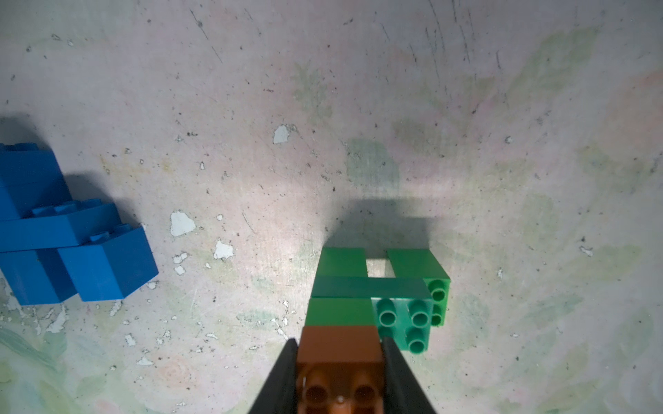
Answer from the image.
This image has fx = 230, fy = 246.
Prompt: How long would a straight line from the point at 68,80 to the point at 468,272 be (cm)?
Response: 30.1 cm

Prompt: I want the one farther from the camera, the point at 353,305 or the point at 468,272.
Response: the point at 468,272

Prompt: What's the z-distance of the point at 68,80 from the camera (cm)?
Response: 15.3 cm

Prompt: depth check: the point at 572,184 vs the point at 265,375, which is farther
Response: the point at 265,375

